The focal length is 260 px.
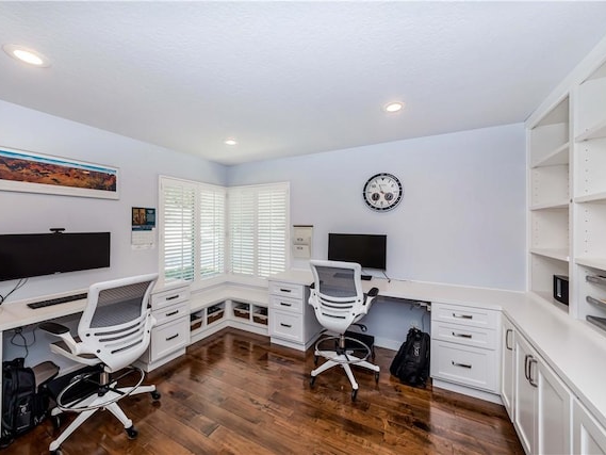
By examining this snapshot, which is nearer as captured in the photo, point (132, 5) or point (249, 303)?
point (132, 5)

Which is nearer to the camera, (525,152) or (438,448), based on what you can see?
(438,448)

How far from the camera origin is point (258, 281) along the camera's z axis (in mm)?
4010

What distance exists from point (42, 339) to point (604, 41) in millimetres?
4501

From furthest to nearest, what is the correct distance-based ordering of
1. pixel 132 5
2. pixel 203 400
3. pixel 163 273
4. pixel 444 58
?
1. pixel 163 273
2. pixel 203 400
3. pixel 444 58
4. pixel 132 5

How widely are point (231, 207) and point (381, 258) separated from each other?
254cm

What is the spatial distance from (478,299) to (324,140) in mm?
2251

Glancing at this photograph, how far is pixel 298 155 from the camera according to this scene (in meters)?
3.68

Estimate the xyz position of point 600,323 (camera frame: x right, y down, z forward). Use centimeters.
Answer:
(179, 58, 162)

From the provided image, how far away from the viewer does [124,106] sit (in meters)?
2.09

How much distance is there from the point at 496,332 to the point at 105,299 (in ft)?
9.95

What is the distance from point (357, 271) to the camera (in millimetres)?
2313

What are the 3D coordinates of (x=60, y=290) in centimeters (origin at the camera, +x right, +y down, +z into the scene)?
(-229, 59, 233)

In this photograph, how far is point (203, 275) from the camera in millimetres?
3793

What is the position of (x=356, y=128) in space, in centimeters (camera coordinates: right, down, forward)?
(54, -103, 269)

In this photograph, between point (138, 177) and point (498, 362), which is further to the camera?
point (138, 177)

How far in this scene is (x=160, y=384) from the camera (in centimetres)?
237

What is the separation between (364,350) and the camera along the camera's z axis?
10.1 feet

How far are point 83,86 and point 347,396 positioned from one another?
3221 mm

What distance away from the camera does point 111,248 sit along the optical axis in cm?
270

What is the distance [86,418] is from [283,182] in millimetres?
3155

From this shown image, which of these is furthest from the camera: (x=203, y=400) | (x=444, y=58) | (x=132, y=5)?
(x=203, y=400)

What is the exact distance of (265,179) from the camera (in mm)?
3981
